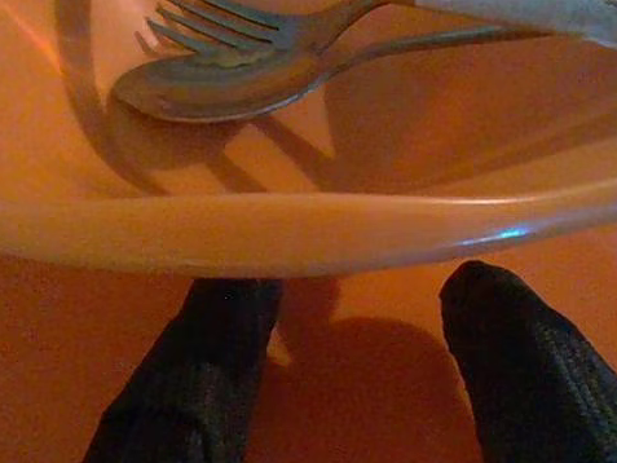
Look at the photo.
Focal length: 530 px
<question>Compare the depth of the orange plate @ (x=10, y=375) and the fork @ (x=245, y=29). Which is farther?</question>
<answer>The fork.</answer>
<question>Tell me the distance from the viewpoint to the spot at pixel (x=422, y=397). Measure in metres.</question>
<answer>~0.091 m.</answer>
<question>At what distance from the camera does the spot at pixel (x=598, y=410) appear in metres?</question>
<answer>~0.060 m.</answer>
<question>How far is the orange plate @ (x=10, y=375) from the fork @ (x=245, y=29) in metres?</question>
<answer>~0.098 m.</answer>
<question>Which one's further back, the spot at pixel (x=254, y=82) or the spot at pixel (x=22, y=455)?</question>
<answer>The spot at pixel (x=254, y=82).</answer>
